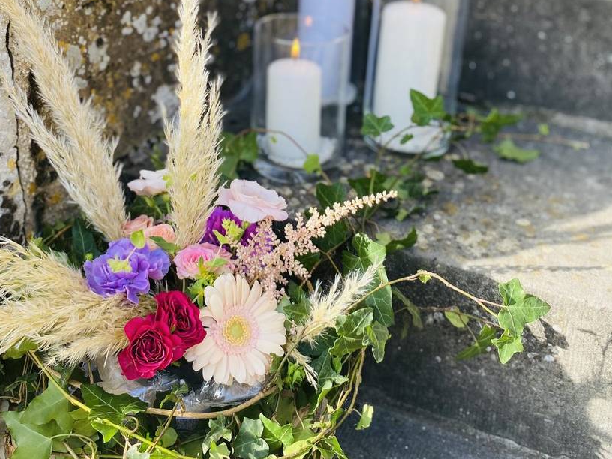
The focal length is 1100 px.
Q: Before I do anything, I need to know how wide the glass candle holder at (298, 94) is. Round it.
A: 0.1 meters
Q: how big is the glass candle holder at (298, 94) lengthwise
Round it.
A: 0.2 meters
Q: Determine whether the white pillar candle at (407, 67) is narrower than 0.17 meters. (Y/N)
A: Y
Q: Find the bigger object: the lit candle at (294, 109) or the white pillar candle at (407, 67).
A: The white pillar candle
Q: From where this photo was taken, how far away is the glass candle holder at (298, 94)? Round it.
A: 1.3 meters
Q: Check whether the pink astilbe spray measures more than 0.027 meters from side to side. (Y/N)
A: Y
